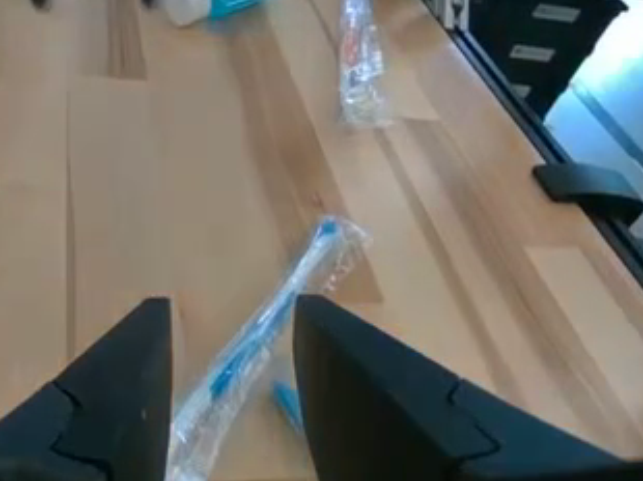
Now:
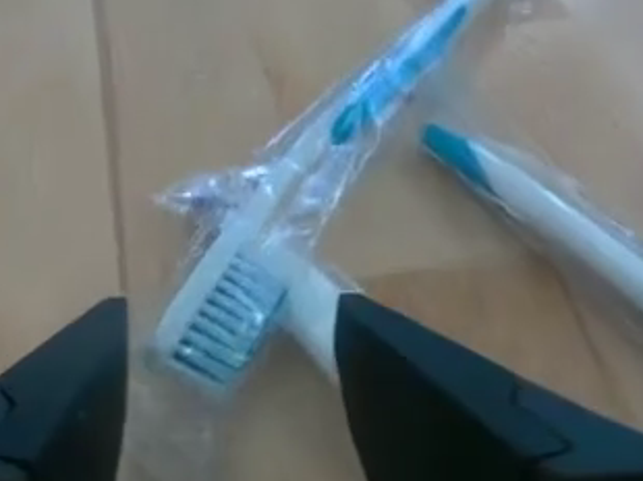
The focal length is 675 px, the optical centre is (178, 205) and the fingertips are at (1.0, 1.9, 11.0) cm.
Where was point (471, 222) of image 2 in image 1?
[294, 453]
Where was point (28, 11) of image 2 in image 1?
[19, 232]
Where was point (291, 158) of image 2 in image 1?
[189, 408]
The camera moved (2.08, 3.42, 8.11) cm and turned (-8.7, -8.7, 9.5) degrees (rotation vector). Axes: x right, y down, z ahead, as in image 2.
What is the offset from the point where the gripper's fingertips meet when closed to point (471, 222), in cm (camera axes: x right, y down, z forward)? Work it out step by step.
Same point in image 1: (294, 453)
Lens distortion: small
Corrected for the turn = (294, 453) rotated by (8.7, 8.7, -9.5) degrees = (427, 319)
Disparity in y = 319 - 222 = 97 px
Pixels from centre = 319 - 205 = 114 px
Depth = (focal length * move down - pixels from centre * move ahead) / disparity = (675 * 3.42 - 114 * 8.11) / 97 = (2308.5 - 924.54) / 97 = 1383.96 / 97 = 14.3 cm
Right of the camera = (x - centre x) * depth / focal length = (471 - 178) * 14.3 / 675 = 6.2 cm
Down from the camera = (y - centre y) * depth / focal length = (222 - 205) * 14.3 / 675 = 0.4 cm
From the fingertips = (right, down, depth) - fingertips = (6.2, 0.4, 14.3) - (1.0, 1.9, 11.0) = (5.2, -1.5, 3.3) cm
Would closing now pinch that exact spot? no
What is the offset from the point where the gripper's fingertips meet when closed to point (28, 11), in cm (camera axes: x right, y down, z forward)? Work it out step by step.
Same point in image 1: (19, 232)
Lens distortion: small
Corrected for the turn = (19, 232) rotated by (8.7, 8.7, -9.5) degrees = (122, 147)
Disparity in y = 147 - 11 = 136 px
Pixels from centre = 147 - 205 = -58 px
Depth = (focal length * move down - pixels from centre * move ahead) / disparity = (675 * 3.42 - (-58) * 8.11) / 136 = (2308.5 - (-470.38)) / 136 = 2778.88 / 136 = 20.4 cm
Right of the camera = (x - centre x) * depth / focal length = (28 - 178) * 20.4 / 675 = -4.5 cm
Down from the camera = (y - centre y) * depth / focal length = (11 - 205) * 20.4 / 675 = -5.9 cm
From the fingertips = (right, down, depth) - fingertips = (-4.5, -5.9, 20.4) - (1.0, 1.9, 11.0) = (-5.5, -7.8, 9.4) cm
Would closing now pinch that exact spot? no
